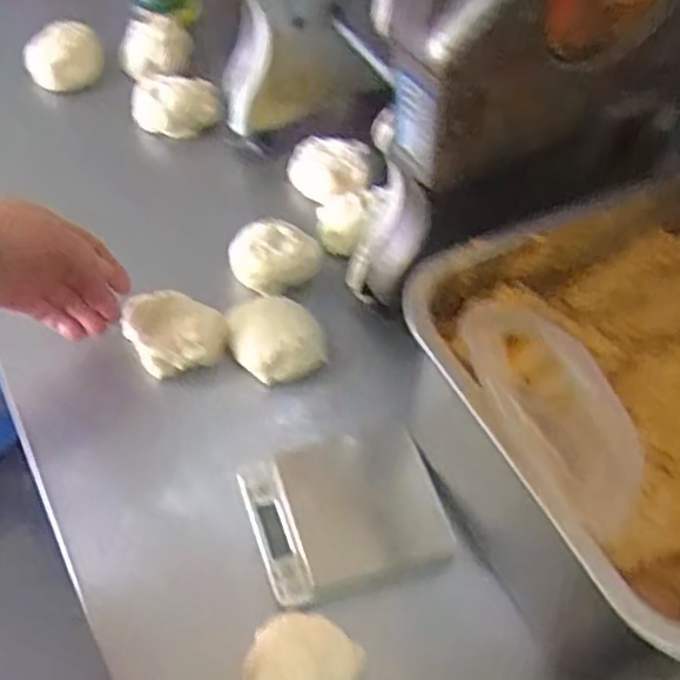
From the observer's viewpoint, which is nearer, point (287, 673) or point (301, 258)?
point (287, 673)

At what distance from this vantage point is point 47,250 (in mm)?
482

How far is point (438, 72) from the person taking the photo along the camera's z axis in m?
0.416

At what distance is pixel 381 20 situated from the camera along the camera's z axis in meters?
0.430

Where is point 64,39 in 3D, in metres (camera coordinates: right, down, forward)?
(-0.263, -0.286, 0.733)

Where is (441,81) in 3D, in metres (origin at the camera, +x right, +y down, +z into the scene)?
(0.053, -0.137, 0.424)

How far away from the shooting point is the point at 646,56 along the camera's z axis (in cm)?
50.0

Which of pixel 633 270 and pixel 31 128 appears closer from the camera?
pixel 633 270

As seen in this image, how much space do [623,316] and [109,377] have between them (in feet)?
1.258

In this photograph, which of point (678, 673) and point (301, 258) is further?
point (301, 258)

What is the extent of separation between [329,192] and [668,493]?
369 millimetres

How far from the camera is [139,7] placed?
0.797 meters

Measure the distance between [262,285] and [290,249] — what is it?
0.037 metres

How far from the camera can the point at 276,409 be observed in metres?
0.577

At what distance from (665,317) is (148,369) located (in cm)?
36.9

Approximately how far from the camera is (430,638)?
527 mm

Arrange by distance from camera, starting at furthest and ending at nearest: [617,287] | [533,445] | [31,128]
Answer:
[31,128] → [617,287] → [533,445]

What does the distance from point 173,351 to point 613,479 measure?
339 millimetres

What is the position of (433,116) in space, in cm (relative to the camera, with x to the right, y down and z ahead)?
(5.0, -12.1, 43.0)

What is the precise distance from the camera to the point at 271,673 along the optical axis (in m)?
0.421

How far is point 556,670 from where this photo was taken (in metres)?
0.486

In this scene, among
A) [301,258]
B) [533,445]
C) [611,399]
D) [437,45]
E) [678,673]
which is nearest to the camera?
[611,399]

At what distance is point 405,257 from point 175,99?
29.7 centimetres
